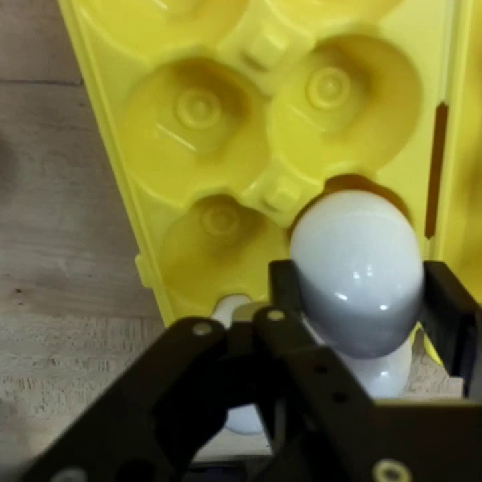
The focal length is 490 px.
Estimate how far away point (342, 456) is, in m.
0.072
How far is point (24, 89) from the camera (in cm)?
16.8
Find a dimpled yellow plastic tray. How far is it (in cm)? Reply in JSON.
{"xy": [274, 102], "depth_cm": 15.4}
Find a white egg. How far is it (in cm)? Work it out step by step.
Position in the image: (355, 246)
Edge pixels: (339, 192), (380, 356)
Size in pixels = √((380 − 339)² + (356 − 192)²) = 169 px
True size ≈ 5.4 cm
Distance = focal length × true size / size in pixels = 490 × 5.4 / 169 = 15.7 cm
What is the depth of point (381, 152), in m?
0.164
